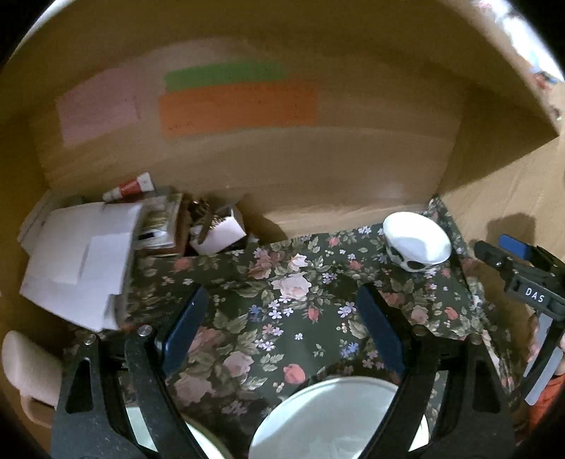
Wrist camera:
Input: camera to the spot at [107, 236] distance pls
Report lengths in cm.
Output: Maybe 18.1cm.
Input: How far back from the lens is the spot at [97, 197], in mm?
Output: Roughly 258mm.
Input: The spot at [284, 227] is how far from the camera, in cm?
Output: 38.6cm from the camera.
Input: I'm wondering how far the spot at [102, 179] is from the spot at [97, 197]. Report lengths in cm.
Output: Roughly 3.8cm in a straight line.
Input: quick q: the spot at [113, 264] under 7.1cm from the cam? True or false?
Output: false
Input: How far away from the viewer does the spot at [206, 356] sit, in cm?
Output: About 22.9cm.
